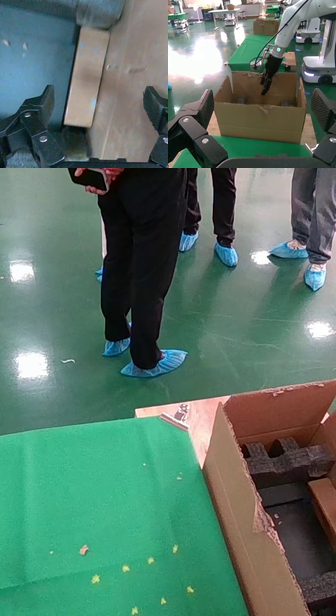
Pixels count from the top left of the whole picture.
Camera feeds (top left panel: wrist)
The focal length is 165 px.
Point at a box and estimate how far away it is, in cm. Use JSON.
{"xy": [86, 82], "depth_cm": 29.2}
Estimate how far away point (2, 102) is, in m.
0.337
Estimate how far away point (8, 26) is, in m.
0.306
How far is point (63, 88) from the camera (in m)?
0.350
